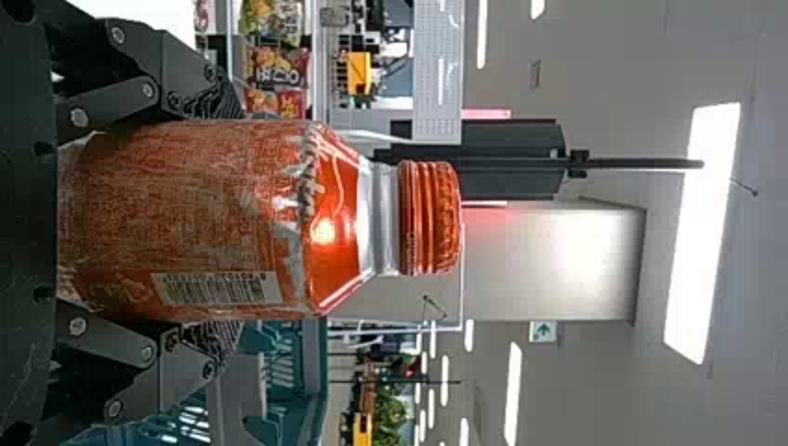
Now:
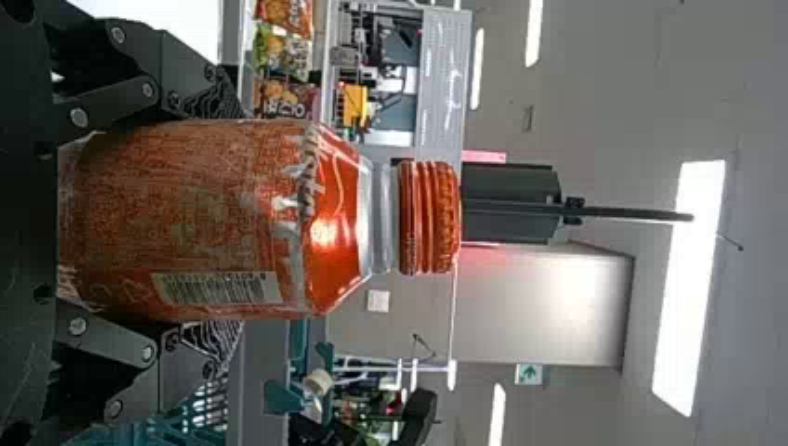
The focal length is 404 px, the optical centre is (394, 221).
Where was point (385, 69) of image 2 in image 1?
[388, 33]
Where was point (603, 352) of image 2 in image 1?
[615, 306]
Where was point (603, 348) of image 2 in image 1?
[615, 302]
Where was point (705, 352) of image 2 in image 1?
[717, 300]
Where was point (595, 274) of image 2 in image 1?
[605, 228]
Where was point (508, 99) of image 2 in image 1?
[514, 55]
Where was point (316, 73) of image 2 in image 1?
[308, 36]
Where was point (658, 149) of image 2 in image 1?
[670, 96]
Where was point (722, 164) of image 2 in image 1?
[737, 107]
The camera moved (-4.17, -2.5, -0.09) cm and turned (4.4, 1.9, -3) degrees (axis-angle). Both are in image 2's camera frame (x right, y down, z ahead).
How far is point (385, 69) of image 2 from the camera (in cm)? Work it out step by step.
Same point in image 1: (388, 33)
Lens distortion: small
With the camera's turn undone = (388, 33) rotated by (-4.4, -1.9, 3) degrees = (384, 69)
Parallax in x = 384 - 385 = -1 px, too small to triangulate
Depth by eye ~ 854.6 cm
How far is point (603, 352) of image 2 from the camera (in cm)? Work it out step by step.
Same point in image 1: (615, 306)
Lens distortion: small
With the camera's turn undone = (615, 306) rotated by (-4.4, -1.9, 3) degrees = (597, 348)
Parallax in x = 597 - 603 = -6 px, too small to triangulate
Depth by eye ~ 248.2 cm
